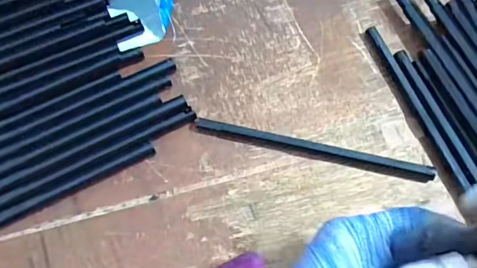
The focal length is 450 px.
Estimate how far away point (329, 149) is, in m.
0.352
